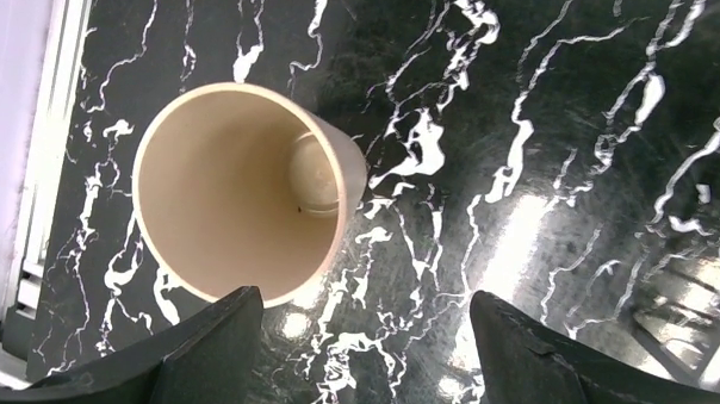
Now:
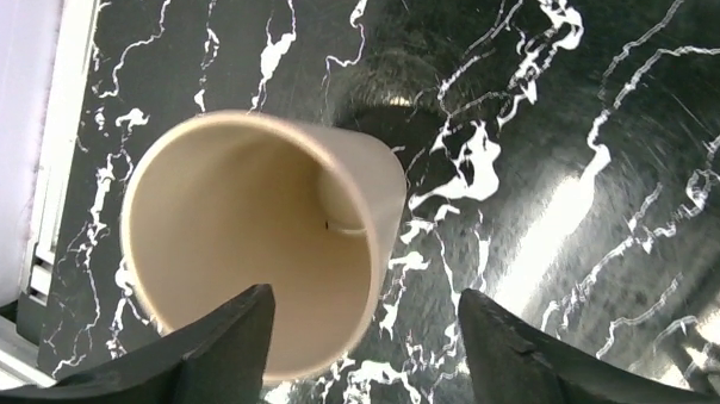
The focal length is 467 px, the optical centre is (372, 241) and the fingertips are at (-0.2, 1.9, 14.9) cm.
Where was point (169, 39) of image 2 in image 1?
[151, 57]
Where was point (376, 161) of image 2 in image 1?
[343, 144]
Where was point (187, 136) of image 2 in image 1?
[181, 110]
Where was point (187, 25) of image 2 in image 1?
[167, 44]
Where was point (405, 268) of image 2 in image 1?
[371, 241]
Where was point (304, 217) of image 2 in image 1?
[280, 202]
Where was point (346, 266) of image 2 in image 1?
[320, 245]
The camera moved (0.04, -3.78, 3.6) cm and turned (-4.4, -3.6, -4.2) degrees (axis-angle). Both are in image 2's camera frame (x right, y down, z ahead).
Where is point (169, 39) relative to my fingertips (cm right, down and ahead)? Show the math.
Match in image 1: (151, 57)
Lens distortion: small
Corrected for the turn = (151, 57) rotated by (4.4, 3.6, 4.2) degrees = (194, 5)
Shift in y = 5 − 39 = -34 px
Pixels from centre = 5 − 241 = -236 px
Depth = (focal length × move down − pixels from centre × move ahead) ÷ shift = (467 × (-3.78) − (-236) × 3.6) ÷ (-34) = (-1765.26 − (-849.6)) ÷ (-34) = -915.66 ÷ (-34) = 26.9 cm
Right of the camera ≈ -11.8 cm
Down from the camera ≈ -11.8 cm
Offset = (right, down, depth) − fingertips = (-11.8, -11.8, 26.9) − (-0.2, 1.9, 14.9) = (-11.6, -13.7, 12.0) cm
Would closing now pinch that exact spot? no
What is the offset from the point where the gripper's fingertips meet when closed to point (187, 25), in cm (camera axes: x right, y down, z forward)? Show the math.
Match in image 1: (167, 44)
Lens distortion: small
Corrected for the turn = (167, 44) rotated by (4.4, 3.6, 4.2) degrees = (211, -8)
Shift in y = -8 − 25 = -33 px
Pixels from centre = -8 − 241 = -249 px
Depth = (focal length × move down − pixels from centre × move ahead) ÷ shift = (467 × (-3.78) − (-249) × 3.6) ÷ (-33) = (-1765.26 − (-896.4)) ÷ (-33) = -868.86 ÷ (-33) = 26.3 cm
Right of the camera ≈ -10.5 cm
Down from the camera ≈ -12.3 cm
Offset = (right, down, depth) − fingertips = (-10.5, -12.3, 26.3) − (-0.2, 1.9, 14.9) = (-10.3, -14.2, 11.4) cm
Would closing now pinch that exact spot? no
